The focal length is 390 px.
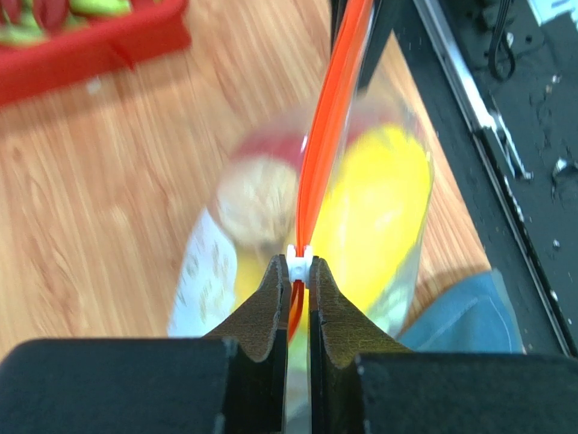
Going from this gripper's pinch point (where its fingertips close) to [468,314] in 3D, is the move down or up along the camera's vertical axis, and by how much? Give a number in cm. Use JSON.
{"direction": "down", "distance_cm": 5.3}

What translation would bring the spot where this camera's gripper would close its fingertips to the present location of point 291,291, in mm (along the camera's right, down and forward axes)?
(-4, 1, -36)

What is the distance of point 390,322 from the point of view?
0.678 ft

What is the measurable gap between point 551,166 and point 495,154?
4.9 cm

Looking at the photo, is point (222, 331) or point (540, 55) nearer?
point (222, 331)

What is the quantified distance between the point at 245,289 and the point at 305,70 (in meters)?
0.25

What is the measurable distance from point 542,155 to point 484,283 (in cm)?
13.0

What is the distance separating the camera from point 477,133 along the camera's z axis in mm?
348

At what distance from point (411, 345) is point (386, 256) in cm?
13.7

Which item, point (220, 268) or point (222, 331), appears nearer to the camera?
point (222, 331)

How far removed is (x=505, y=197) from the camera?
342 mm

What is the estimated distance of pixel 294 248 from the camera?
138 millimetres

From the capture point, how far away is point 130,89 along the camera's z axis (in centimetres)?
37.0

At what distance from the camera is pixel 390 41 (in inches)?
14.10

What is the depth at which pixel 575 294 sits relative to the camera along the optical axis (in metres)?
0.32

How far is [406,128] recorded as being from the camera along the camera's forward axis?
19.9 cm

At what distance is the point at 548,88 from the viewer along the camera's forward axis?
0.34 m

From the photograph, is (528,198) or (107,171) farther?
(107,171)

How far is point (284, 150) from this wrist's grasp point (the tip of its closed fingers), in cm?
6.7

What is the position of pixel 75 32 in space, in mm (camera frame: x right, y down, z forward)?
(-157, -136, 293)

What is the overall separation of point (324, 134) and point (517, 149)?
11.18 inches

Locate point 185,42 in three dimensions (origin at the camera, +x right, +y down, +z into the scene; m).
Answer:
(-0.094, -0.158, 0.357)

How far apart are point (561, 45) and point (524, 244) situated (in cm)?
18.3

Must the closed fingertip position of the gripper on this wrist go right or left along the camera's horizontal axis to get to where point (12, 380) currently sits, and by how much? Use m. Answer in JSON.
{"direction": "left", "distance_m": 0.027}

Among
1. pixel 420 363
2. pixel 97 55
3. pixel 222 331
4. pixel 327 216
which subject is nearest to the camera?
pixel 420 363

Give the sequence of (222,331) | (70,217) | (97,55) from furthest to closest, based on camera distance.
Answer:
(70,217) → (97,55) → (222,331)

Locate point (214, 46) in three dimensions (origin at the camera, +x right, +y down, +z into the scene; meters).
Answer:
(-0.070, -0.160, 0.369)
